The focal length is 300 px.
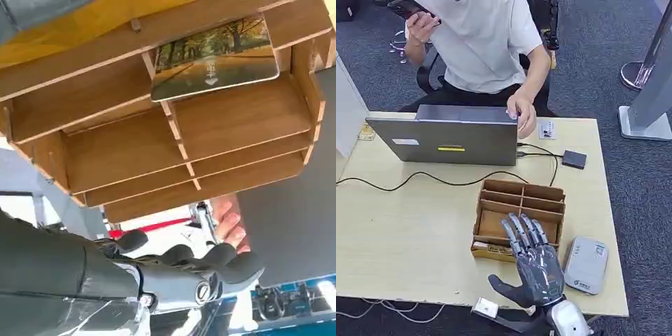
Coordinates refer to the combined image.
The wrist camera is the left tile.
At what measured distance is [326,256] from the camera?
1.059 feet

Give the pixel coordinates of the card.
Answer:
(211,59)

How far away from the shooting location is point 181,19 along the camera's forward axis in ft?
0.49

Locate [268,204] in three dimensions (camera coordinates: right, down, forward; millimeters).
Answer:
(121, 44, 358)

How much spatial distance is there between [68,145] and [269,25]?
7.09 inches

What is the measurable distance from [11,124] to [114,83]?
0.240 ft

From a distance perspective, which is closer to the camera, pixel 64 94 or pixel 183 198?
pixel 64 94

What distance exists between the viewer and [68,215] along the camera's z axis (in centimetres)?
145.8

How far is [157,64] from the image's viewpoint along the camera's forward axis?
14.5 centimetres

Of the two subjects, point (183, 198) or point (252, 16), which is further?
point (183, 198)

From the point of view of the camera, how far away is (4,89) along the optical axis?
6.59 inches

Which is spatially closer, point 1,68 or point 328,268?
point 1,68

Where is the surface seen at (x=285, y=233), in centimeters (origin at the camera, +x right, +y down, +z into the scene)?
(13.6, 7.6, 34.4)

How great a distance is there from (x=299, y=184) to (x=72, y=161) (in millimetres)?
254

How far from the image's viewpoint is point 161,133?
0.24 meters

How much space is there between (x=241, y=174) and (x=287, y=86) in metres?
0.08

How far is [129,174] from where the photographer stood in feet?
0.80

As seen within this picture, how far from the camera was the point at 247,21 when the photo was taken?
14.5cm
